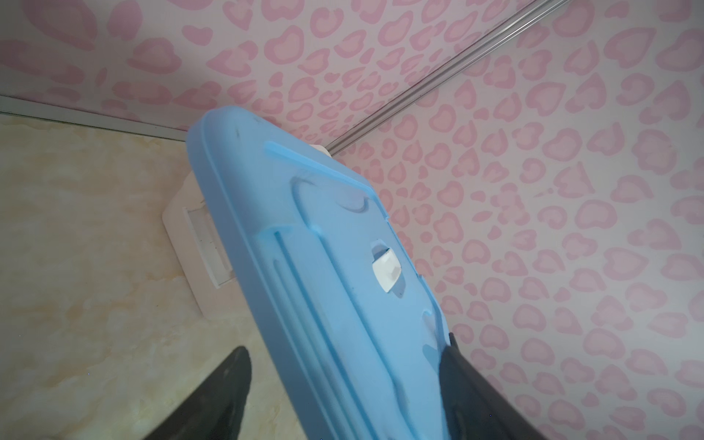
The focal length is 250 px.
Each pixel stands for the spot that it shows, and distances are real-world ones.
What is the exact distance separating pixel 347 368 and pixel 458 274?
726 millimetres

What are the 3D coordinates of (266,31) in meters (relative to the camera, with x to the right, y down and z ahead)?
(-0.117, -0.271, 0.379)

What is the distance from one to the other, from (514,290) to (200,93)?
0.847 metres

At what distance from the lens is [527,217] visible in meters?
0.635

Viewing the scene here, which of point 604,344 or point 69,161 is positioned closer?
point 69,161

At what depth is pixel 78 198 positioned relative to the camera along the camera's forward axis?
0.323 meters

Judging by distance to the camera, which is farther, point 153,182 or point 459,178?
point 459,178

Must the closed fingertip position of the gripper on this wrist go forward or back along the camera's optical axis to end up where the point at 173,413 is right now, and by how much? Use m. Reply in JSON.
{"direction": "back", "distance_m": 0.030}

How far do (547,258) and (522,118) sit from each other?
337mm

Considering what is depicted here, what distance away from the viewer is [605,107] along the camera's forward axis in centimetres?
54.7

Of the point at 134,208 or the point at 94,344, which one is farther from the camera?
the point at 134,208

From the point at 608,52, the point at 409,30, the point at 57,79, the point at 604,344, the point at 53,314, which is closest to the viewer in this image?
the point at 53,314

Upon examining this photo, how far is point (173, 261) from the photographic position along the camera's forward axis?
0.390 m

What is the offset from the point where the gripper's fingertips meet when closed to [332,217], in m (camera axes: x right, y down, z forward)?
(-0.006, -0.052, 0.068)

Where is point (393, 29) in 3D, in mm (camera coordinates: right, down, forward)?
(99, -347, 480)

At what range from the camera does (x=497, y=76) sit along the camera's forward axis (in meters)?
0.632

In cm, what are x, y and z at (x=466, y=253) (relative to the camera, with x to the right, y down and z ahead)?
(36.0, 9.1, 71.4)

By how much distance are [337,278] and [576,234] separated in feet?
2.405

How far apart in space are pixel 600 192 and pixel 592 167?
0.184 ft

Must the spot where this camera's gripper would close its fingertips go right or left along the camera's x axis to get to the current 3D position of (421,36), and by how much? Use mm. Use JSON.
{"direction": "right", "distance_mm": 171}

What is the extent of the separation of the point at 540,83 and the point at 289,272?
77.6cm

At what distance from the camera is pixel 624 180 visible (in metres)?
0.546

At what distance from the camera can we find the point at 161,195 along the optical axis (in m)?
0.407

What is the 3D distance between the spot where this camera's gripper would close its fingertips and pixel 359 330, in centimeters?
3.1

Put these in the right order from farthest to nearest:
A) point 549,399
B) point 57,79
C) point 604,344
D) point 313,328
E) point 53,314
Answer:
point 549,399, point 604,344, point 57,79, point 53,314, point 313,328

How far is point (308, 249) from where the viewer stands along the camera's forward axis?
119 mm

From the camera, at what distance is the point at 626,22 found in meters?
0.517
